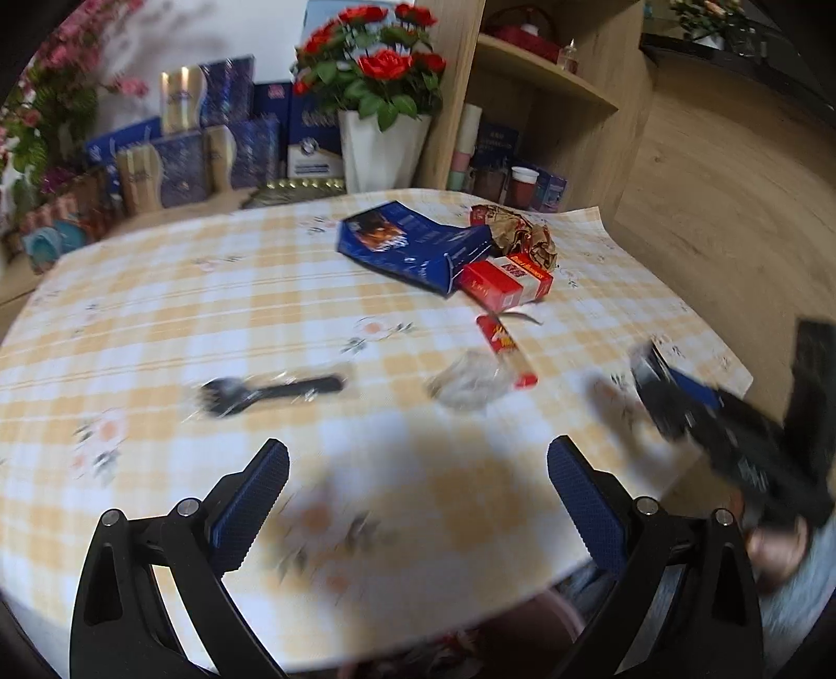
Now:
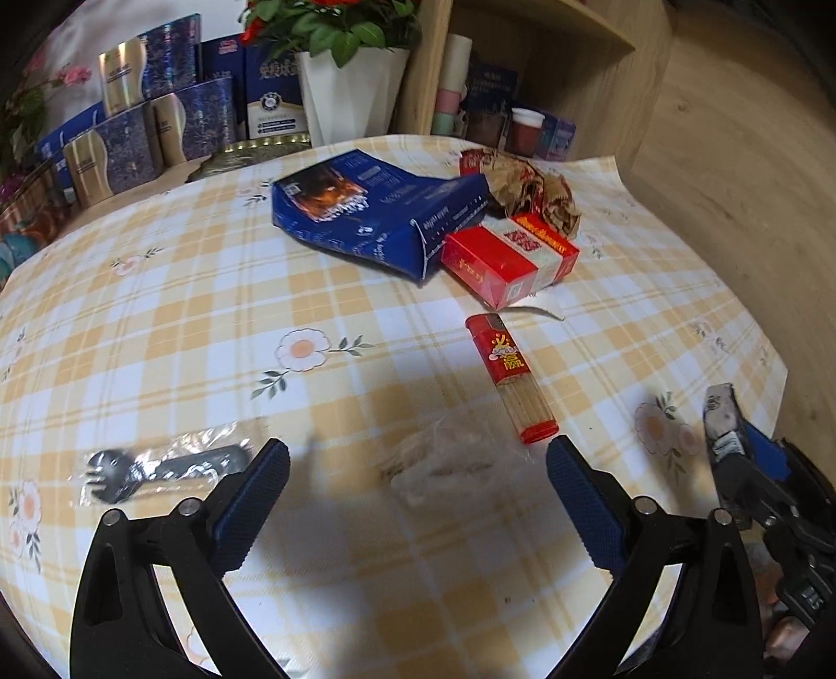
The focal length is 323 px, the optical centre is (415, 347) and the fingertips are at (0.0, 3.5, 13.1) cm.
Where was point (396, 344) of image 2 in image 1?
[433, 329]
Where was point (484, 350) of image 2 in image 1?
[488, 335]
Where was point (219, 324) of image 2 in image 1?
[308, 310]
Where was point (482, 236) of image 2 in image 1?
[487, 266]
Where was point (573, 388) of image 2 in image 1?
[548, 362]
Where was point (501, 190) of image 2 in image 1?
[500, 237]
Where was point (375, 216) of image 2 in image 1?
[415, 251]
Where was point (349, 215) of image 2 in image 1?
[395, 249]
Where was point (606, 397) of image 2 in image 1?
[571, 370]
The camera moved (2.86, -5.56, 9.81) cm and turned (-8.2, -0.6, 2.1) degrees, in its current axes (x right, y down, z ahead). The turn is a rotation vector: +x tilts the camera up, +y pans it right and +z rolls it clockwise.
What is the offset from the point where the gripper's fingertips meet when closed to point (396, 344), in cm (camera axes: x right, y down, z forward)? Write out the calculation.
Match in image 1: (433, 329)
Lens distortion: small
Without the rotation = (433, 329) rotated by (8.2, 0.6, -2.1) degrees = (435, 281)
Shift in y = 281 - 344 = -63 px
Pixels from centre = 281 - 347 = -66 px
Depth = (focal length × move down - pixels from centre × move ahead) / shift = (323 × (-5.56) - (-66) × 9.81) / (-63) = (-1795.88 - (-647.46)) / (-63) = -1148.42 / (-63) = 18.2 cm
Right of the camera = (x - centre x) × depth / focal length = (396 - 415) × 18.2 / 323 = -1.1 cm
Down from the camera = (y - centre y) × depth / focal length = (344 - 347) × 18.2 / 323 = -0.2 cm
From the fingertips = (right, down, depth) - fingertips = (-1.1, -0.2, 18.2) - (0.0, 3.5, 13.1) = (-1.1, -3.7, 5.1) cm
Between the fingers? no
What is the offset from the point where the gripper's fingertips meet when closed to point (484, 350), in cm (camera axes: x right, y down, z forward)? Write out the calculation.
Match in image 1: (488, 335)
Lens distortion: small
Without the rotation = (488, 335) rotated by (8.2, 0.6, -2.1) degrees = (491, 285)
Shift in y = 285 - 350 = -65 px
Pixels from centre = 285 - 347 = -62 px
Depth = (focal length × move down - pixels from centre × move ahead) / shift = (323 × (-5.56) - (-62) × 9.81) / (-65) = (-1795.88 - (-608.22)) / (-65) = -1187.66 / (-65) = 18.3 cm
Right of the camera = (x - centre x) × depth / focal length = (484 - 415) × 18.3 / 323 = 3.9 cm
Down from the camera = (y - centre y) × depth / focal length = (350 - 347) × 18.3 / 323 = 0.2 cm
From the fingertips = (right, down, depth) - fingertips = (3.9, 0.2, 18.3) - (0.0, 3.5, 13.1) = (3.9, -3.3, 5.2) cm
Between the fingers? no
